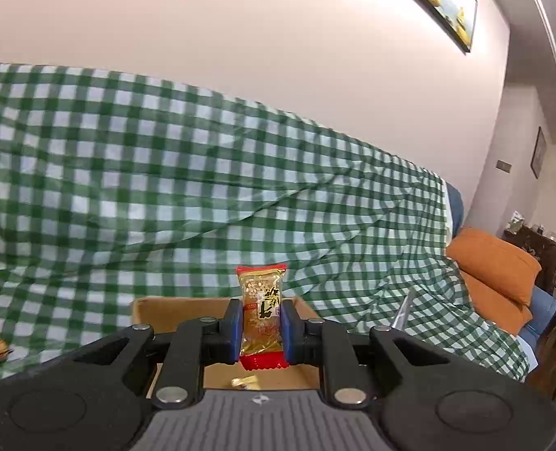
What's the depth of the spot at pixel 284,46 in this frame?
(1) 1275 mm
(2) 747 mm
(3) 438 mm
2

How far are the spot at pixel 284,46 and the spot at pixel 116,100 from each other?
(1) 483 mm
(2) 222 mm
(3) 1052 mm
1

I'm trying to figure out if the spot at pixel 410,30 or the spot at pixel 257,172 is closer to the camera. Which?
(1) the spot at pixel 257,172
(2) the spot at pixel 410,30
1

Depth to the spot at pixel 395,132, please.
(1) 532 mm
(2) 1071 mm
(3) 264 mm
2

What's the depth of the spot at pixel 397,235 in this frame?
(1) 678 mm
(2) 1024 mm
2

How far off is the spot at pixel 461,39 from whoever took this picture?
(1) 240 mm
(2) 2500 mm
(3) 1145 mm
(4) 524 mm
3

Is distance camera to the spot at pixel 116,100 smaller than 280 mm?
(1) No
(2) Yes
1

